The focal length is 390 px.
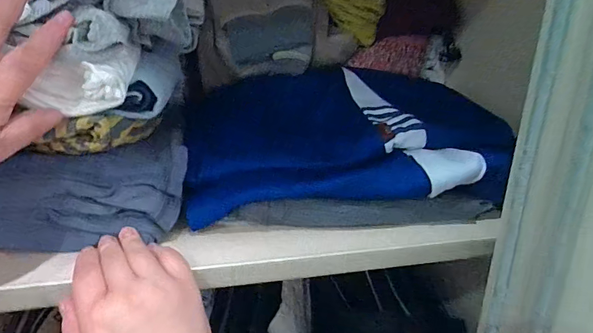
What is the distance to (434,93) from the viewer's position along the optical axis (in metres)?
0.47

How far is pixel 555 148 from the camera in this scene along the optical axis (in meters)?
0.25

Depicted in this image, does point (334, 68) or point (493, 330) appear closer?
point (493, 330)

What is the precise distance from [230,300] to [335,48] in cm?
36.2

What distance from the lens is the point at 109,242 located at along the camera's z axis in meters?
0.30

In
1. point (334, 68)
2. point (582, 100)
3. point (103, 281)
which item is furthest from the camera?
point (334, 68)

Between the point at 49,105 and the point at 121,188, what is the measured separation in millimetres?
78

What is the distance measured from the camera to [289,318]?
513mm

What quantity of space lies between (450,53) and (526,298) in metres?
0.37

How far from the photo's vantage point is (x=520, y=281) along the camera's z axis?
277 mm

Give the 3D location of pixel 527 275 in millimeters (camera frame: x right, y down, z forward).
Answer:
(160, 75, 269)

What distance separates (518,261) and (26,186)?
1.187 ft

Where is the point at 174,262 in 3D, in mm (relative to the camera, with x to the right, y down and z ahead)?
(-87, 68, 278)

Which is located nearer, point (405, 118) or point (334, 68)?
point (405, 118)

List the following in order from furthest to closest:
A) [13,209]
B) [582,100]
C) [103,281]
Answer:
[13,209] > [103,281] > [582,100]

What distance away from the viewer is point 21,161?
290 mm

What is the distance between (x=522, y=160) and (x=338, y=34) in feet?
1.03

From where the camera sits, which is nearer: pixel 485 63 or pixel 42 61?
pixel 42 61

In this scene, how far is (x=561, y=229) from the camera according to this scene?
241 millimetres

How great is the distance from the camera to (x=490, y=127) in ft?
1.30

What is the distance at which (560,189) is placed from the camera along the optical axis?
24.1 cm

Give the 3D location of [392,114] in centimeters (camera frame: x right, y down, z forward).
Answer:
(9.4, -5.1, 38.2)

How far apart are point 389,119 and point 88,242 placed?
0.919 feet
